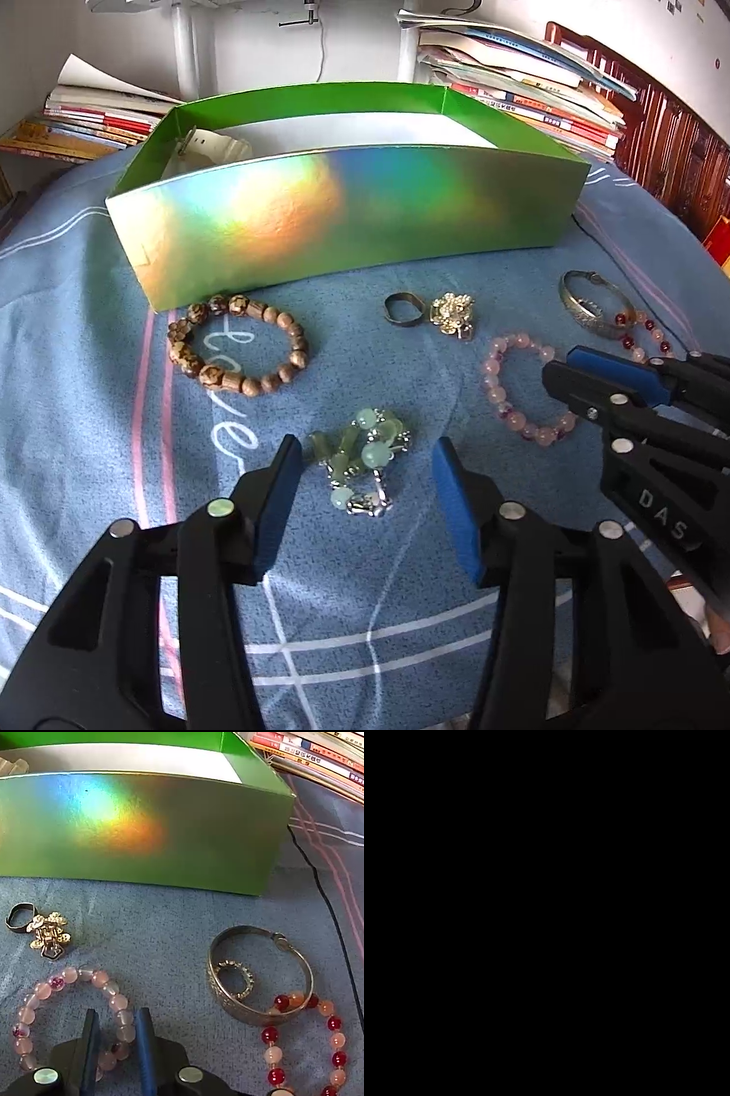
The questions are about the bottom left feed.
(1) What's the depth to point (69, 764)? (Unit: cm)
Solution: The camera is 29.7 cm from point (69, 764).
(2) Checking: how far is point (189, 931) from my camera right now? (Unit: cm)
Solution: Roughly 16.7 cm from the viewpoint.
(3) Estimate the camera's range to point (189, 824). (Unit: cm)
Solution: I'd estimate 15.4 cm.
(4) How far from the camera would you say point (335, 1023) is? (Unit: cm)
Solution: Its depth is about 13.5 cm.
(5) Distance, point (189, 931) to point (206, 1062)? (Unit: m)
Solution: Just about 0.073 m.
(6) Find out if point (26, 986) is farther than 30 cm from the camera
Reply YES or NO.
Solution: NO.
